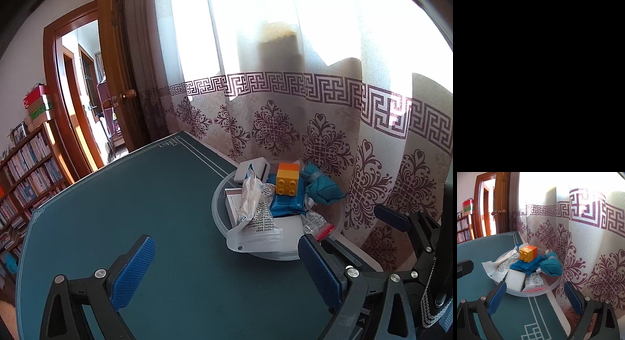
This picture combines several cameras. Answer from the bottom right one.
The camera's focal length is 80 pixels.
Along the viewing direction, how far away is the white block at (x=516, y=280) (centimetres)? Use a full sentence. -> Measured from the camera, the white block at (x=516, y=280) is 17.7 cm away.
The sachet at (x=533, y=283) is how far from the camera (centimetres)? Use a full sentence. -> Measured from the camera, the sachet at (x=533, y=283) is 18.9 cm away.
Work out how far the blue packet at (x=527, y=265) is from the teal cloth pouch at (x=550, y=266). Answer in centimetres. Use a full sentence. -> The blue packet at (x=527, y=265) and the teal cloth pouch at (x=550, y=266) sit about 5.9 cm from each other.
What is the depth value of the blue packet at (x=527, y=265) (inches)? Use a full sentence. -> The range from the camera to the blue packet at (x=527, y=265) is 7.8 in.
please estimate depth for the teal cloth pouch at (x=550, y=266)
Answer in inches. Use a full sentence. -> From where the picture was taken, the teal cloth pouch at (x=550, y=266) is about 8.0 in away.
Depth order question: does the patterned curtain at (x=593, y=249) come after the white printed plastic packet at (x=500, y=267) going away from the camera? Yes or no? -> No.
